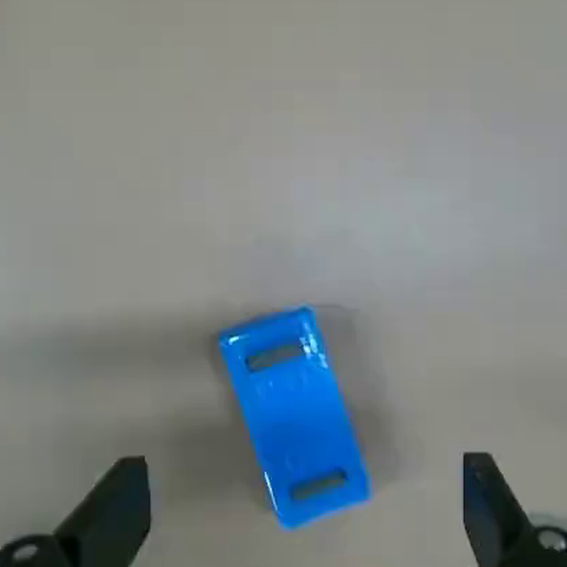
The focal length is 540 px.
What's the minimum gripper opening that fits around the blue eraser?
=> approximately 5.1 centimeters
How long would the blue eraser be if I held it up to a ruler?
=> approximately 11.2 centimeters
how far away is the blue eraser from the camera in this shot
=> approximately 29.5 centimeters
